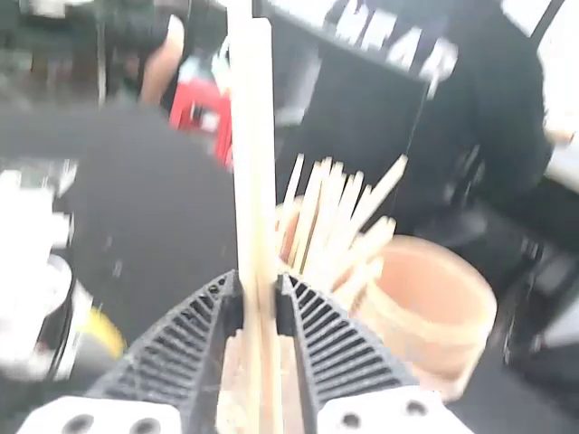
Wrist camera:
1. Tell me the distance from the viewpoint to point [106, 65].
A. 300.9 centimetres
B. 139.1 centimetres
B. 139.1 centimetres
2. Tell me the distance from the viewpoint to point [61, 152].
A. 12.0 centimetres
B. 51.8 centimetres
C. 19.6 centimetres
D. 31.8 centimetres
B. 51.8 centimetres
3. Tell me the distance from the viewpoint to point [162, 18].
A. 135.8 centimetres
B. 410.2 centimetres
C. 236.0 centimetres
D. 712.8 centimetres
A. 135.8 centimetres
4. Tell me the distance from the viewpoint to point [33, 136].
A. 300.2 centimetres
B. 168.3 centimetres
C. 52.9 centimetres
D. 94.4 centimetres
C. 52.9 centimetres
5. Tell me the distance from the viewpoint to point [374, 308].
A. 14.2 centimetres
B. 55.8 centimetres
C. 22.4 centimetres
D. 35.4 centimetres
C. 22.4 centimetres
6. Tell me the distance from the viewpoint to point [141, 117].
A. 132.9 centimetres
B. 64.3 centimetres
B. 64.3 centimetres
